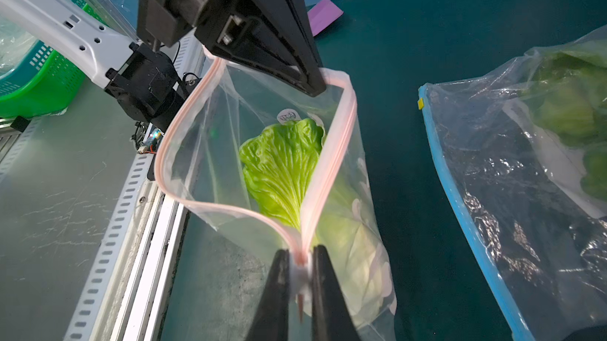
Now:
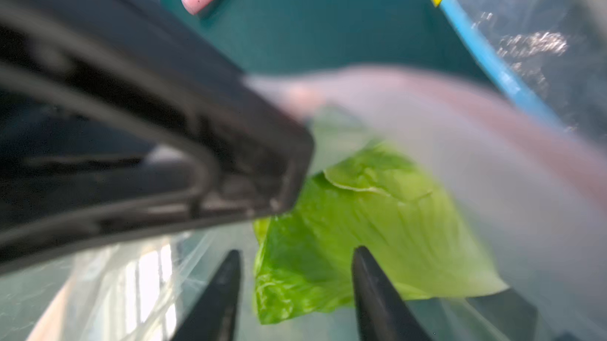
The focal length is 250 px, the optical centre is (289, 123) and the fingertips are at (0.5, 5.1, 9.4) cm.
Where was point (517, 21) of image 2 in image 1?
[466, 139]
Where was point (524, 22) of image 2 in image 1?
[469, 141]
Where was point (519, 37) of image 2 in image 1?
[461, 150]
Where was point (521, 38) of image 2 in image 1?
[462, 152]
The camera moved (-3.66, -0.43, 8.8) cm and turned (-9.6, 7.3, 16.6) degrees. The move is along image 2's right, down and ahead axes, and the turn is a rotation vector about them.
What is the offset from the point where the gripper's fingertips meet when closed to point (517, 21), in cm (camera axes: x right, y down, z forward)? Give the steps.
In image 1: (466, 139)
Lens distortion: small
Corrected for the turn = (466, 139) rotated by (9.6, -7.3, -16.6) degrees = (417, 54)
Shift in x = 417 − 517 = -100 px
Pixels from centre = 417 − 289 = 128 px
Depth = (focal length × move right − pixels from centre × move ahead) / shift = (250 × (-3.66) − 128 × 8.8) / (-100) = (-915 − 1126.4) / (-100) = -2041.4 / (-100) = 20.4 cm
Right of the camera ≈ 18.6 cm
Down from the camera ≈ -7.8 cm
Offset = (right, down, depth) − fingertips = (18.6, -7.8, 20.4) − (0.5, 5.1, 9.4) = (18.1, -12.9, 11.0) cm
Would closing now pinch that exact spot? no
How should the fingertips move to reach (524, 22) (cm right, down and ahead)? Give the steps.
In image 1: (469, 141)
Lens distortion: small
Corrected for the turn = (469, 141) rotated by (9.6, -7.3, -16.6) degrees = (420, 55)
Shift in x = 420 − 524 = -104 px
Pixels from centre = 420 − 289 = 131 px
Depth = (focal length × move right − pixels from centre × move ahead) / shift = (250 × (-3.66) − 131 × 8.8) / (-104) = (-915 − 1152.8) / (-104) = -2067.8 / (-104) = 19.9 cm
Right of the camera ≈ 18.8 cm
Down from the camera ≈ -7.5 cm
Offset = (right, down, depth) − fingertips = (18.8, -7.5, 19.9) − (0.5, 5.1, 9.4) = (18.3, -12.6, 10.5) cm
Would closing now pinch that exact spot? no
